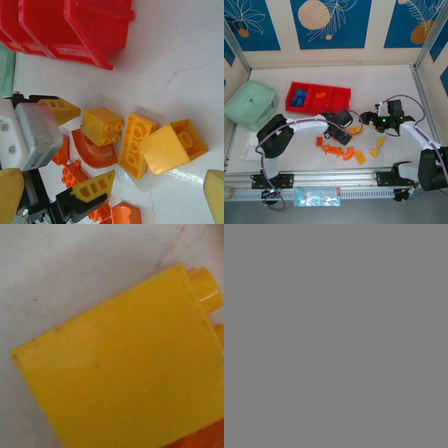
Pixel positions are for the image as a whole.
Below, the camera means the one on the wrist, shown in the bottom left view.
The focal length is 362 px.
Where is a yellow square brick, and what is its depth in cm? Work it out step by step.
Pixel: (127, 369)
Edges: (104, 302), (176, 440)
Size in the image = √((176 − 104)² + (440 − 302)²) = 156 px
Physical size ≈ 3.1 cm
Distance = focal length × physical size ÷ size in the image = 362 × 3.1 ÷ 156 = 7.2 cm
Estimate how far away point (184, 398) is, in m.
0.072
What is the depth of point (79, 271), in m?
0.099
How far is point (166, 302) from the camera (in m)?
0.069
